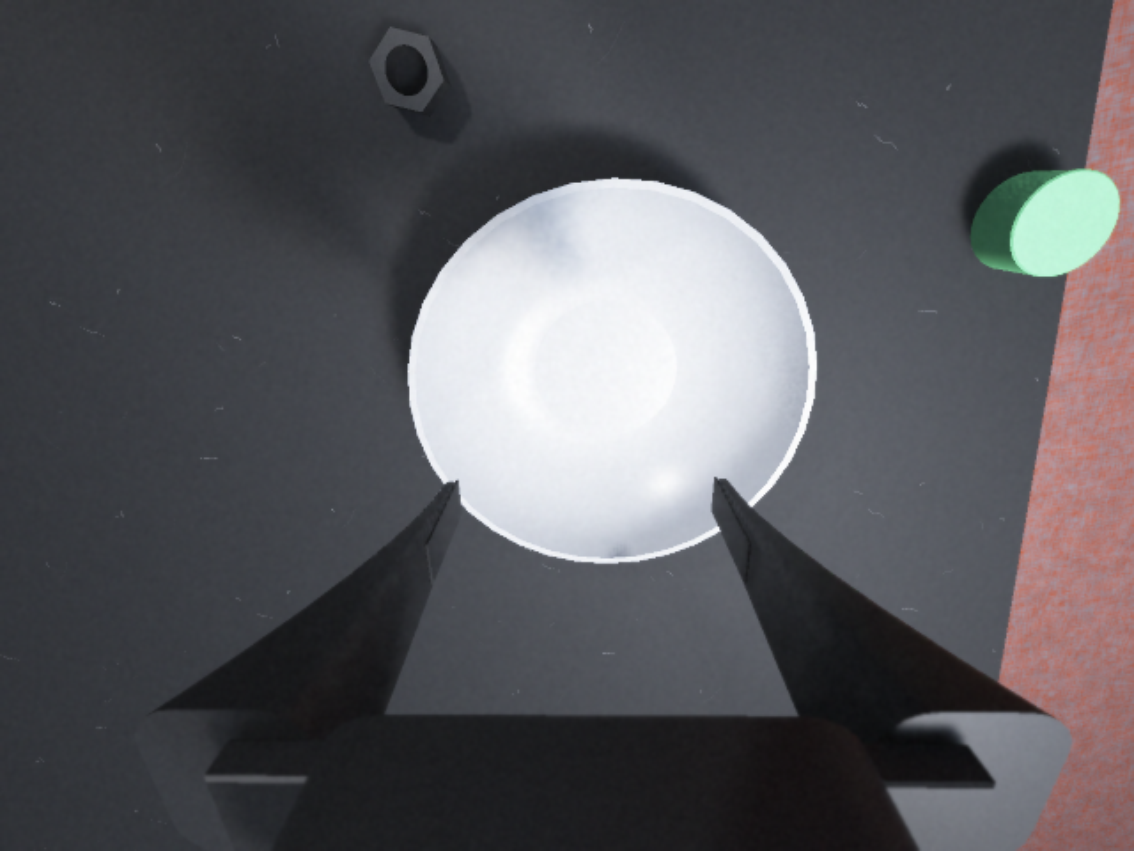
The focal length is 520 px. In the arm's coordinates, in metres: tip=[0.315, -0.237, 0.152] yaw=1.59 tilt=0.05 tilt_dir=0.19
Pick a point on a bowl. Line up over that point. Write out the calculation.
Bowl: at (612, 369)
Going straight down, the gripper lands at: (581, 372)
Gap right in the picture ≈ 0.016 m
Gap up in the picture ≈ 0.001 m
Picture right, in the arm's axes = (cos(yaw), sin(yaw)) = (cos(1.59), sin(1.59)) = (-0.019, 1.000)
Picture up, in the arm's axes = (-sin(yaw), cos(yaw)) = (-1.000, -0.019)
Move = gap right × picture right + gap up × picture up = 0.016 × (-0.019, 1.000) + 0.001 × (-1.000, -0.019) = (-0.001, 0.016) m
New position = tip + move = (0.315, -0.237) + (-0.001, 0.016) = (0.314, -0.221) m
Length of the move = √((-0.001)² + 0.016²) = 0.016 m
Lined up already (within 0.02 m)? 0.016 < 0.02, so yes
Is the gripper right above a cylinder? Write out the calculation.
Cylinder: at (1046, 220)
Going straight down, the gripper lands at: (581, 372)
Gap right in the picture ≈ 0.191 m
Gap up in the picture ≈ 0.068 m
Picture right, in the arm's axes = (cos(yaw), sin(yaw)) = (cos(1.59), sin(1.59)) = (-0.019, 1.000)
Picture up, in the arm's axes = (-sin(yaw), cos(yaw)) = (-1.000, -0.019)
Move = gap right × picture right + gap up × picture up = 0.191 × (-0.019, 1.000) + 0.068 × (-1.000, -0.019) = (-0.072, 0.190) m
New position = tip + move = (0.315, -0.237) + (-0.072, 0.190) = (0.243, -0.047) m
Length of the move = √((-0.072)² + 0.190²) = 0.203 m
Lined up (within 0.02 m)? 0.203 ≥ 0.02, so no
